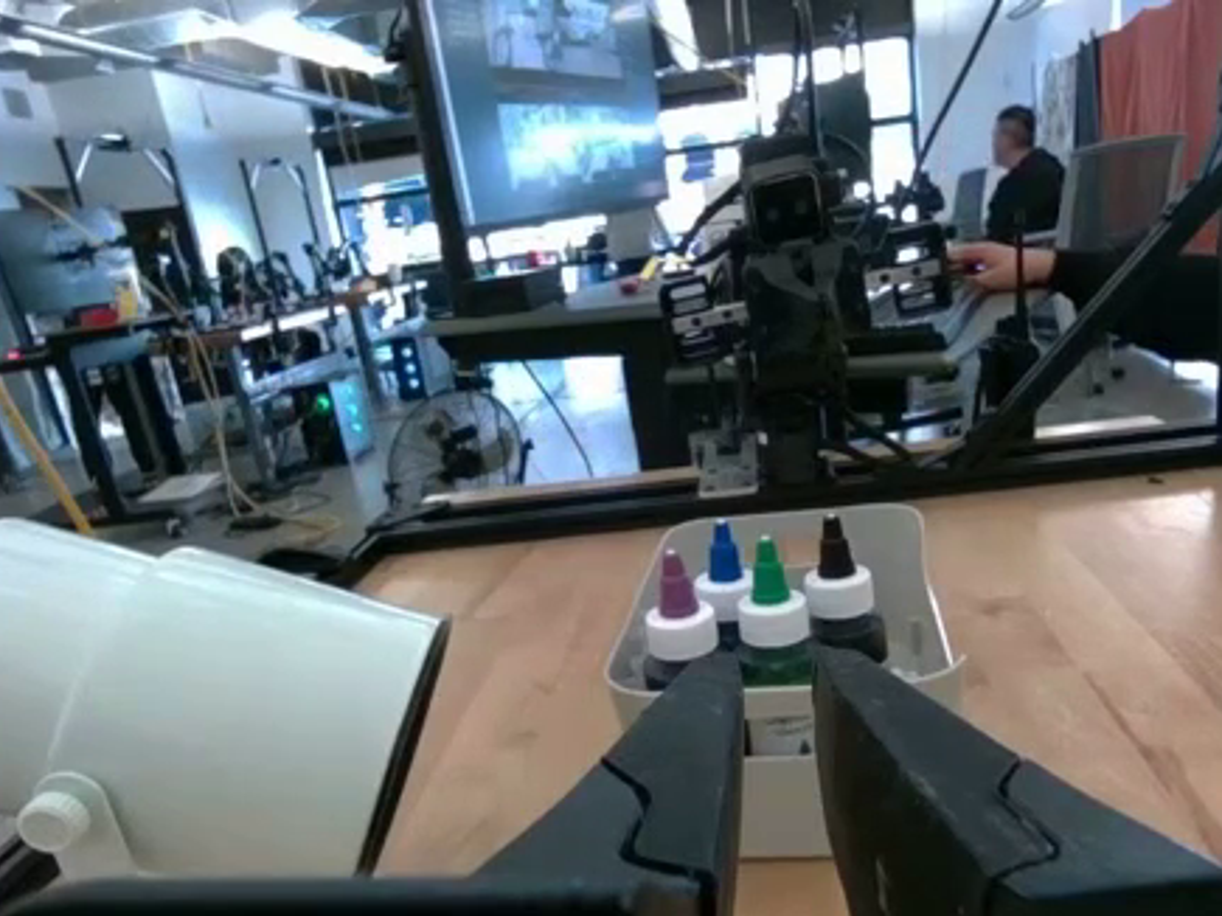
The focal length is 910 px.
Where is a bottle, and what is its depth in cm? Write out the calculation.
Position in the image: (681, 622)
Opposite edges: (646, 619), (714, 625)
Span in the image = sqrt((714 - 646)^2 + (625 - 619)^2) = 68 px
Actual span ≈ 2.6 cm
Depth = focal length * actual span / span in the image = 910 * 2.6 / 68 = 34.8 cm
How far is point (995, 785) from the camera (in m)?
0.070
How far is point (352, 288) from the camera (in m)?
4.571
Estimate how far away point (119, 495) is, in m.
4.081
